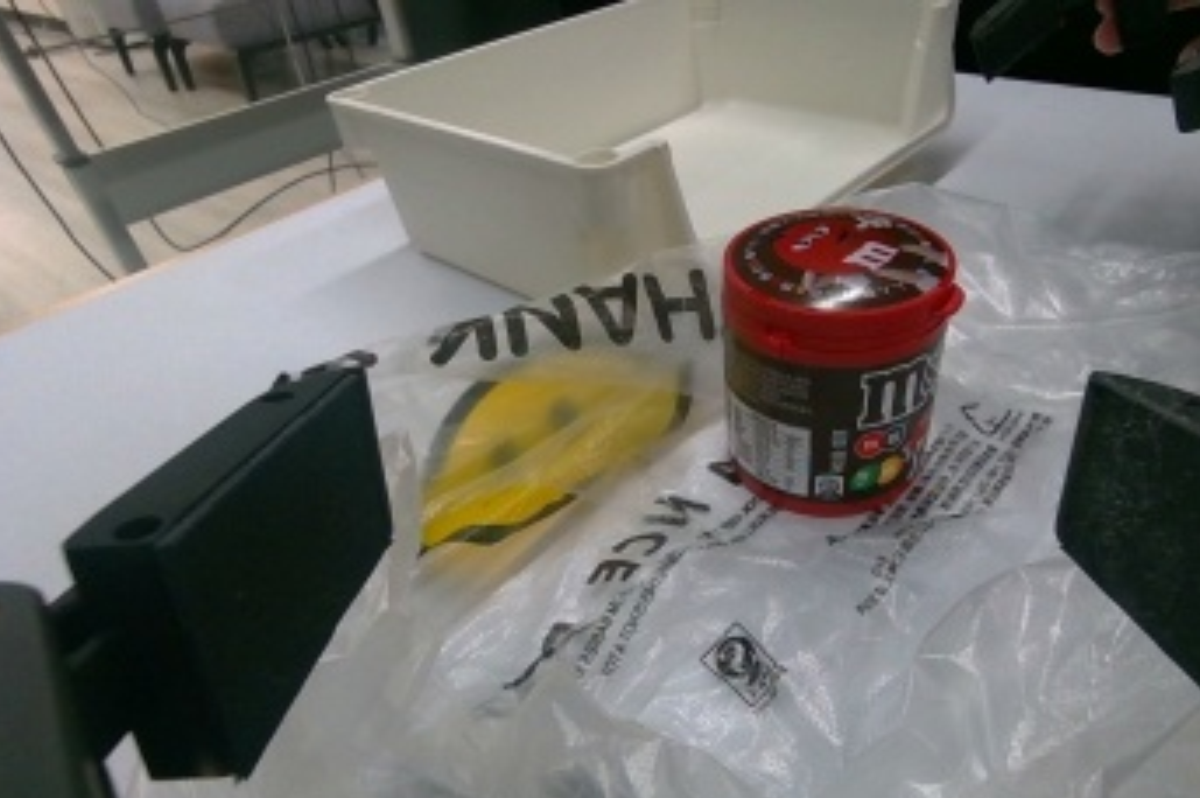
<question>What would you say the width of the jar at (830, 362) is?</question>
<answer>5.9 centimetres</answer>
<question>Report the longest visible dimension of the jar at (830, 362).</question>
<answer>9.1 centimetres</answer>
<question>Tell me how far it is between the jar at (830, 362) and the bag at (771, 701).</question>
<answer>8.6 centimetres</answer>
